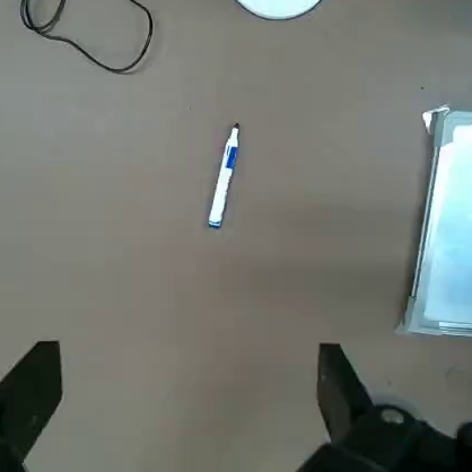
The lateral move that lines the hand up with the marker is 0.022 metres to the right.
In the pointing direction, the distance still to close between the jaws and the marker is 0.409 metres.
